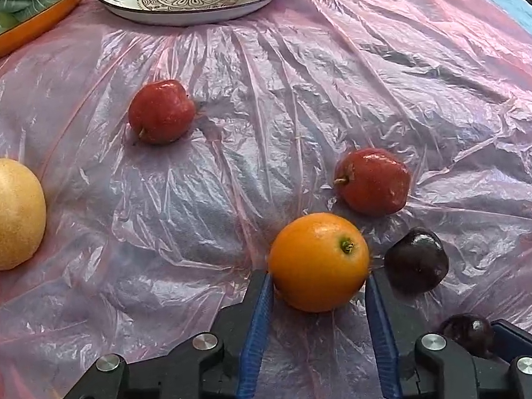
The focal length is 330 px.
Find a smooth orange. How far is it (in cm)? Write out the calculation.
Location: (318, 255)
Edge pixels: (299, 218), (339, 305)
Apparent size = √((339 - 299)² + (305 - 218)²) = 96 px
Actual size ≈ 3.6 cm
Depth = focal length × actual size / apparent size = 330 × 3.6 / 96 = 12.4 cm
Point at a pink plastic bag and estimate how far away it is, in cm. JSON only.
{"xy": [369, 52], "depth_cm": 21.9}
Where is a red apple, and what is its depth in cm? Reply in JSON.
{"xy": [161, 113], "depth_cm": 14.0}
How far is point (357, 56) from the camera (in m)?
0.212
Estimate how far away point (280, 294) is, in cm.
12.1
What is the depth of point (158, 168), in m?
0.141
